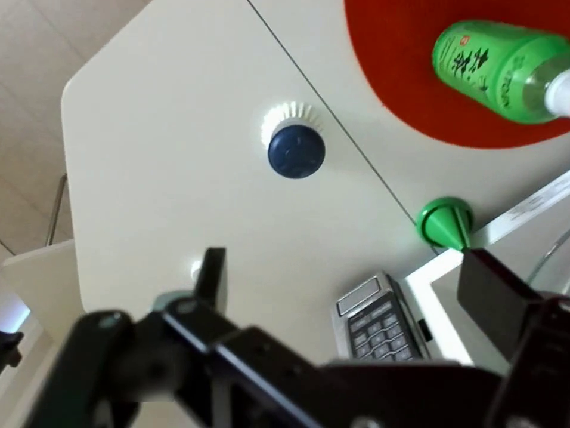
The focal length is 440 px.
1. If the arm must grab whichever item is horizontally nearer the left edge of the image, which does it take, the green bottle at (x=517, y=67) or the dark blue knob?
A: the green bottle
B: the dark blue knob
B
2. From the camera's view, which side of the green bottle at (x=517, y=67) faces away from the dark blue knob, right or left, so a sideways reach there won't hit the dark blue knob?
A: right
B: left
A
